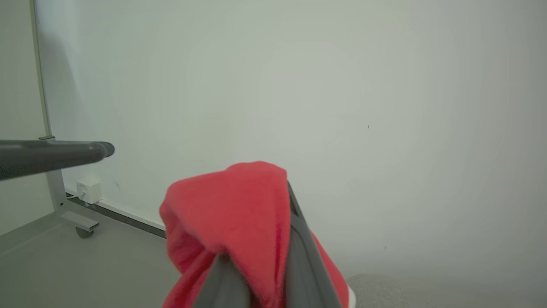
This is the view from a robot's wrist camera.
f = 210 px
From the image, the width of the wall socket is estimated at 102 mm.
